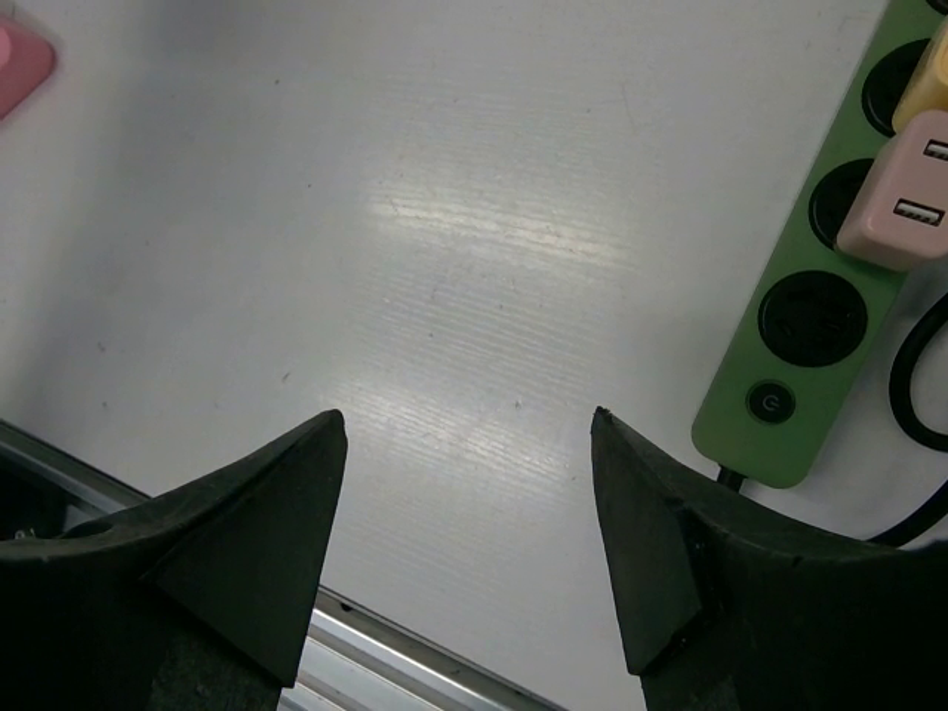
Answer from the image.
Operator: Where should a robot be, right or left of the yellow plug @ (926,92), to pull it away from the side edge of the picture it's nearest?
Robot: left
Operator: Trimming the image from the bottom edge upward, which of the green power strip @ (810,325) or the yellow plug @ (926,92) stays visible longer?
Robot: the yellow plug
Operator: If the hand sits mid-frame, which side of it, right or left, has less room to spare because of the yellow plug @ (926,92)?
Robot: right
